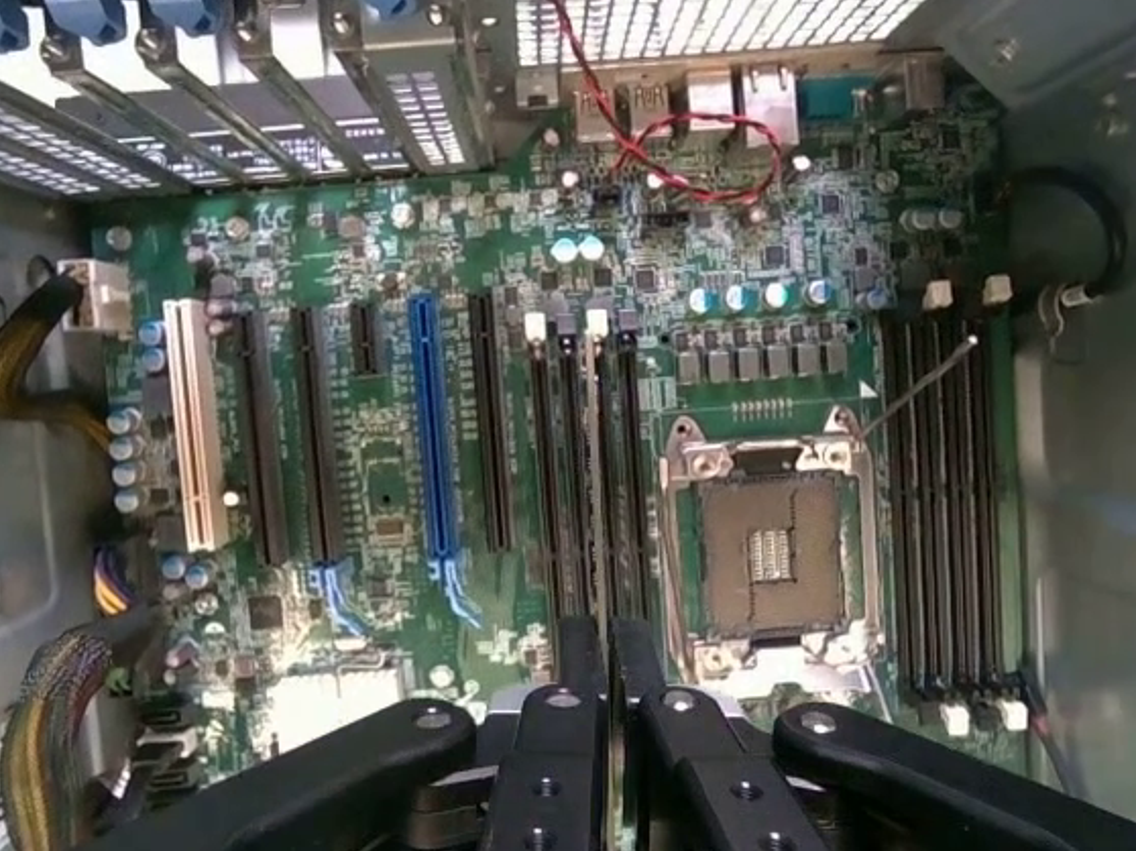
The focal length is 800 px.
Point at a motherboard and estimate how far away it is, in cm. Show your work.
Pixel: (440, 416)
Edge pixels: (115, 460), (1010, 420)
Size in pixels = √((1010 − 115)² + (460 − 420)²) = 896 px
Real size ≈ 32.0 cm
Distance from the camera = focal length × real size ÷ size in pixels = 800 × 32.0 ÷ 896 = 28.6 cm
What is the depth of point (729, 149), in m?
0.278
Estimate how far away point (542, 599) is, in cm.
29.1
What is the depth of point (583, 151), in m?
0.282
